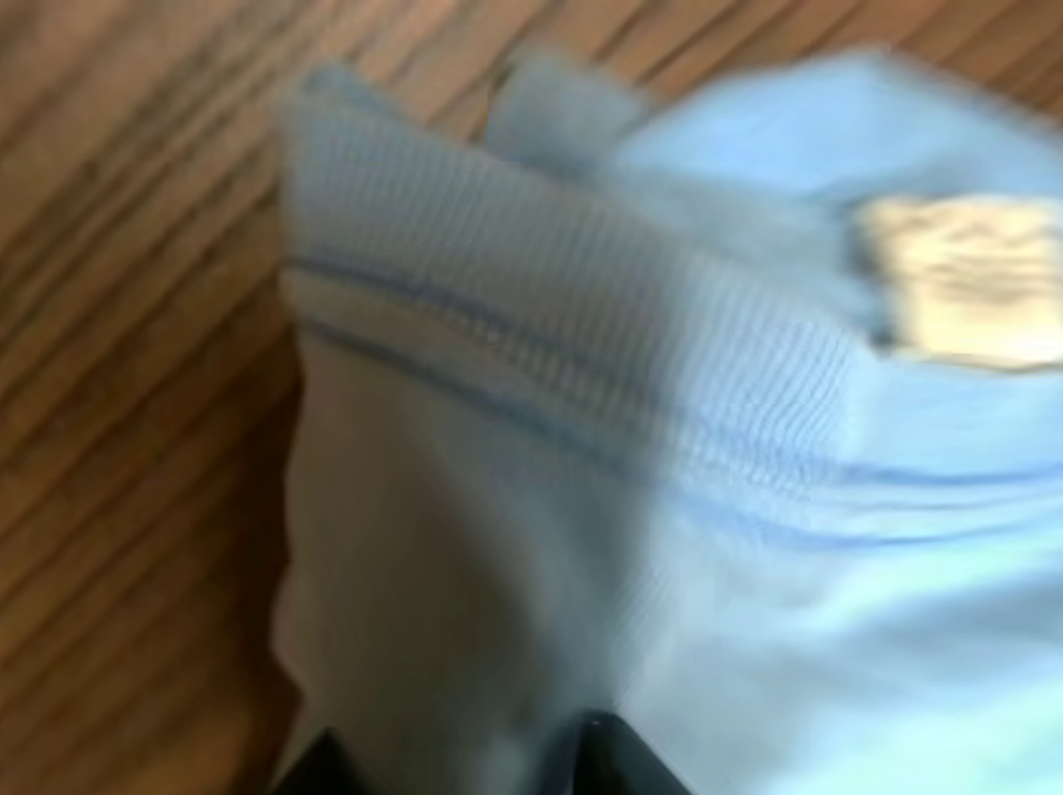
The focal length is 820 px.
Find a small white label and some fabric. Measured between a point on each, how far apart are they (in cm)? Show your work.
Small white label: at (978, 251), depth ~ 13.7 cm
Fabric: at (910, 579), depth ~ 14.6 cm
Offset across the image ~ 5.7 cm
Depth offset = 14.6 - 13.7 = 0.9 cm
Distance = sqrt(offset across the image**2 + depth offset**2) = sqrt(5.7**2 + 0.9**2) = 5.8 cm
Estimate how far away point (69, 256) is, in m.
0.125
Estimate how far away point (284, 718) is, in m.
0.148
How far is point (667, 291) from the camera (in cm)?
12.5
